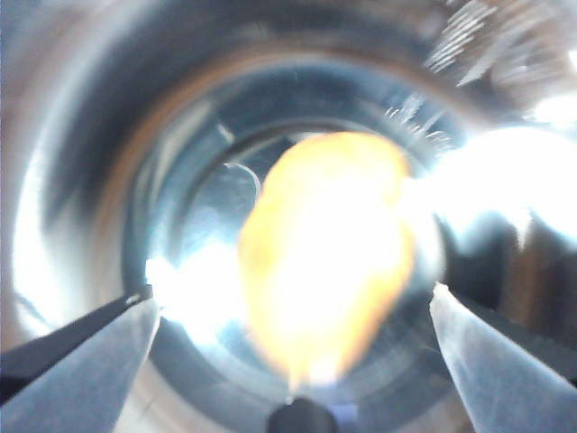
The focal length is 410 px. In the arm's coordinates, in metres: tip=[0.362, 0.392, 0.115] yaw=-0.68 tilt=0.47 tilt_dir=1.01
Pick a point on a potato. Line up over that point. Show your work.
Potato: at (325, 262)
Where the gripper would land: (295, 293)
Offset right in the picture ≈ 0.010 m
Offset up in the picture ≈ 0.010 m
Picture right, in the arm's axes = (cos(yaw), sin(yaw)) = (cos(-0.68), sin(-0.68)) = (0.778, -0.629)
Picture up, in the arm's axes = (-sin(yaw), cos(yaw)) = (0.629, 0.778)
Move = offset right × picture right + offset up × picture up = 0.010 × (0.778, -0.629) + 0.010 × (0.629, 0.778) = (0.014, 0.001) m
Goal = tip + move = (0.362, 0.392) + (0.014, 0.001) = (0.376, 0.393) m
Length of the move = √(0.014² + 0.001²) = 0.014 m
Lined up before moving (within 0.02 m)? 0.014 < 0.02, so yes
